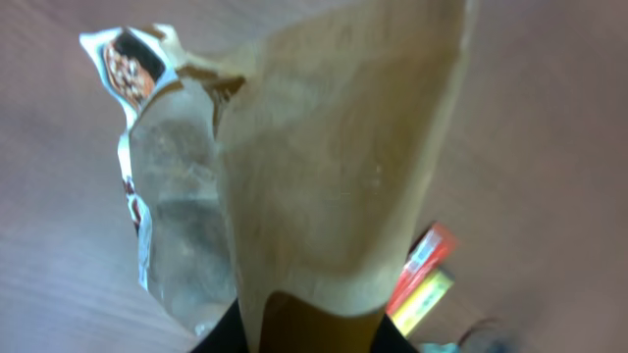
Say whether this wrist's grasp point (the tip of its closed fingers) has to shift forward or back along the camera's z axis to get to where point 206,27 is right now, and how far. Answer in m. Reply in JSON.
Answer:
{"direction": "forward", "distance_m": 0.151}

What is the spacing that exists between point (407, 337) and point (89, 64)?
0.379 meters

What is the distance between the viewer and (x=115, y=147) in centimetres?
24.9

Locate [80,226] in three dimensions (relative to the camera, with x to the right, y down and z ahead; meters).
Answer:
(-0.186, 0.042, 0.255)

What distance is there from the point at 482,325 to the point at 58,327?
40.8cm

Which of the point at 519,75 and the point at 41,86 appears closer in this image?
the point at 41,86

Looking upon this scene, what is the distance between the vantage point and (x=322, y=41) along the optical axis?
0.234 m

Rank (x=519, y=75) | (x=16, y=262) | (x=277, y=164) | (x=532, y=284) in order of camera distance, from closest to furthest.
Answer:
(x=277, y=164) < (x=16, y=262) < (x=519, y=75) < (x=532, y=284)

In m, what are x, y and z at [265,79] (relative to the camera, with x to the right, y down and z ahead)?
(-0.034, -0.070, 0.234)

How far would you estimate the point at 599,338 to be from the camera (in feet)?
1.239

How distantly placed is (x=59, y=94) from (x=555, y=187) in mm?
460

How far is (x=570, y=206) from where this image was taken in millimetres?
337

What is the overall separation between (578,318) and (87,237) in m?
0.518

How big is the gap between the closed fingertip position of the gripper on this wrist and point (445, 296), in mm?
287

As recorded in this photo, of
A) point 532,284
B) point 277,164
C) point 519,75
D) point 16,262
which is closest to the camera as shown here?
point 277,164

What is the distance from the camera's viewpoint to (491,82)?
29.6 centimetres

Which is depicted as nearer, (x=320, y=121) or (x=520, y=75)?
(x=320, y=121)

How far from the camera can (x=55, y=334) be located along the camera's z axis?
266 millimetres

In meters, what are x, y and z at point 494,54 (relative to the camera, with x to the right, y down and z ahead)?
(0.169, -0.111, 0.291)

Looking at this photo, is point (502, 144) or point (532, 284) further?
point (532, 284)

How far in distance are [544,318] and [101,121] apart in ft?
1.596

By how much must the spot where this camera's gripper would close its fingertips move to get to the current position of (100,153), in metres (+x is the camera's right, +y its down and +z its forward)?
(-0.165, -0.052, 0.153)

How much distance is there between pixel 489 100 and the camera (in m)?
0.299

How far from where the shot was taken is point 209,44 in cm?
24.8

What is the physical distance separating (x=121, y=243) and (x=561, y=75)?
0.434m

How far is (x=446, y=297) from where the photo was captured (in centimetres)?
32.9

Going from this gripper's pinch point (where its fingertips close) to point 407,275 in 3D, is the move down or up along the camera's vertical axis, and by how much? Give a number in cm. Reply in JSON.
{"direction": "down", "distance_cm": 6.1}
